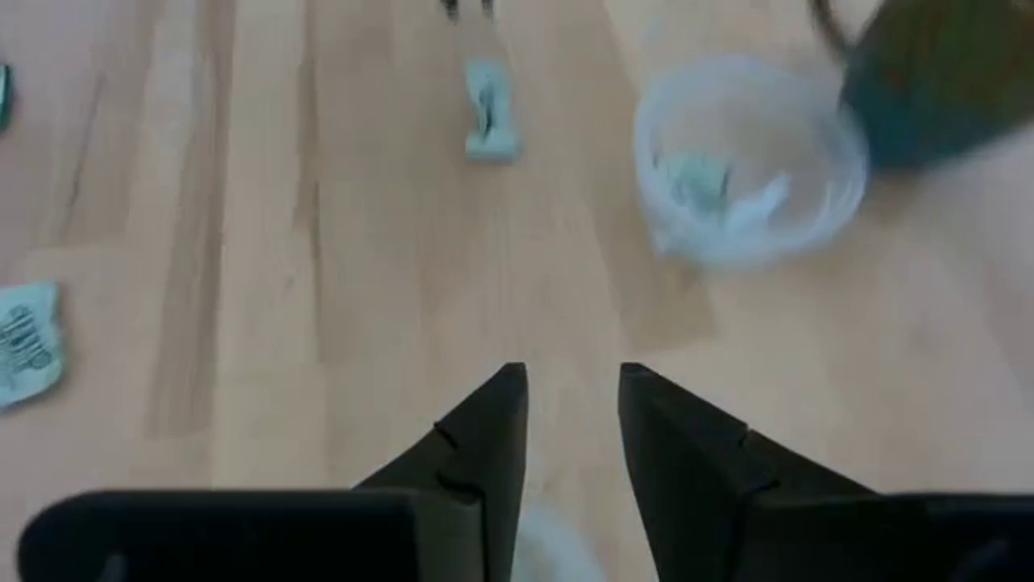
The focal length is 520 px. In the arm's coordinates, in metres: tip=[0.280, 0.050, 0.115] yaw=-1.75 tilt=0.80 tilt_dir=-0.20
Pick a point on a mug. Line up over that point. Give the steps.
Mug: at (939, 81)
Spot straight below the gripper: (541, 461)
Gap right in the picture ≈ 0.174 m
Gap up in the picture ≈ 0.155 m
Picture right, in the arm's axes = (cos(yaw), sin(yaw)) = (cos(-1.75), sin(-1.75)) = (-0.178, -0.984)
Picture up, in the arm's axes = (-sin(yaw), cos(yaw)) = (0.984, -0.178)
Move = gap right × picture right + gap up × picture up = 0.174 × (-0.178, -0.984) + 0.155 × (0.984, -0.178) = (0.122, -0.199) m
Target = tip + move = (0.280, 0.050) + (0.122, -0.199) = (0.402, -0.149) m
Distance to move = √(0.122² + (-0.199)²) = 0.233 m
Lined up already (within 0.02 m)? 0.233 ≥ 0.02, so no
